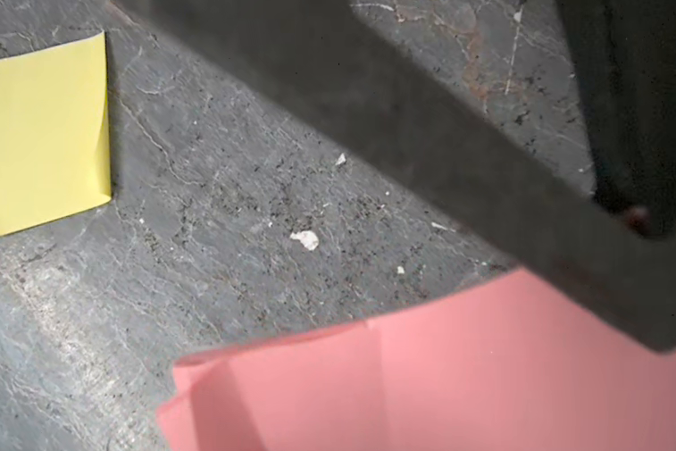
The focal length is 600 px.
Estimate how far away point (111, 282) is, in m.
0.282
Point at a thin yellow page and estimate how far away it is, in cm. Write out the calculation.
Position in the image: (34, 103)
Endpoints: (25, 54), (64, 216)
Size in pixels = sqrt((64 - 25)^2 + (216 - 54)^2) = 167 px
Real size ≈ 7.5 cm
Depth = focal length * real size / size in pixels = 600 * 7.5 / 167 = 26.9 cm
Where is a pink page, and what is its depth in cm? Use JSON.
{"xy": [540, 438], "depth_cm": 8.4}
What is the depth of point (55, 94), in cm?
28.6
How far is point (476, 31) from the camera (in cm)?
28.7
